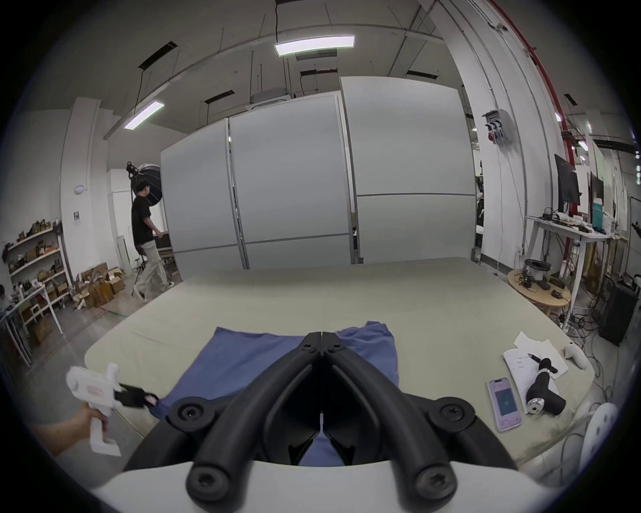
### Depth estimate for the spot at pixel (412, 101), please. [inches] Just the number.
45.3

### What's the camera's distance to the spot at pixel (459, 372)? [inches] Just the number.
13.6

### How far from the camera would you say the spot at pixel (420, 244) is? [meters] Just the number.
1.507

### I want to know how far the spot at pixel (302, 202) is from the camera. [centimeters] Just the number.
151.0

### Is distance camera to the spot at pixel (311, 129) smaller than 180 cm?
Yep

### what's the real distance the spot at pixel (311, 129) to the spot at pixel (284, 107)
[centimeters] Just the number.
33.9

